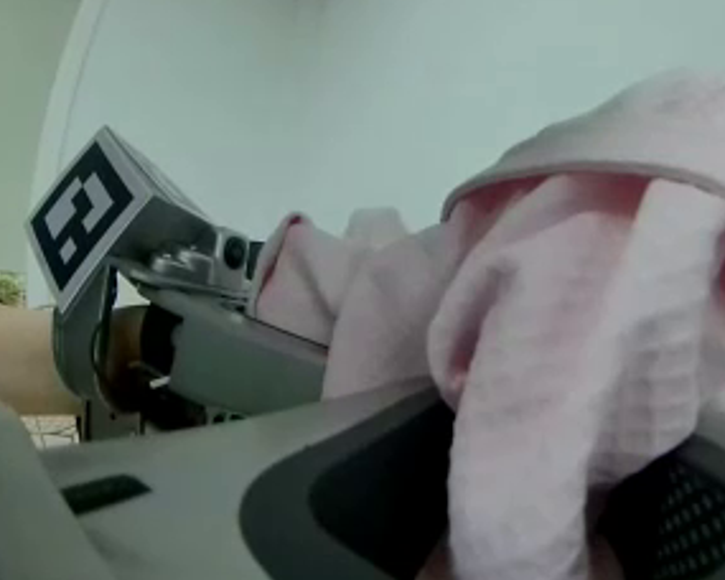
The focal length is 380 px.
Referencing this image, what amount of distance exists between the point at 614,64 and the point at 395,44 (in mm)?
875

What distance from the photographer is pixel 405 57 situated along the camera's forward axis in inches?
46.29

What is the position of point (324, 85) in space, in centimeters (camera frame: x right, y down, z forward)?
(-22.5, -89.2, 166.4)

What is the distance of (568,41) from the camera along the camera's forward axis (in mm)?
668

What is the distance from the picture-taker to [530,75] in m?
0.767

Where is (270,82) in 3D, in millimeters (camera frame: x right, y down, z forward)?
(-545, -1032, 1952)

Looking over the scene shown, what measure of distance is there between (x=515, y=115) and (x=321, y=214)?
3.153 ft

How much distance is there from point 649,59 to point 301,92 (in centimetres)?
169.9

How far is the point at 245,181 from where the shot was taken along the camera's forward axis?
200.2 cm

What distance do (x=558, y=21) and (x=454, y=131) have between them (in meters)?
0.414

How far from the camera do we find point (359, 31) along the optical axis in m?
1.444

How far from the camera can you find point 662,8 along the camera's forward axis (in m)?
0.468

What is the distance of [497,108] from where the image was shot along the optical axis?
85.9 cm

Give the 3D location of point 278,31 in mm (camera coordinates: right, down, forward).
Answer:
(-557, -1322, 1907)

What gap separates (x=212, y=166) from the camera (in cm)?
192.4

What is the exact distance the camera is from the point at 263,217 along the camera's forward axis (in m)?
2.065
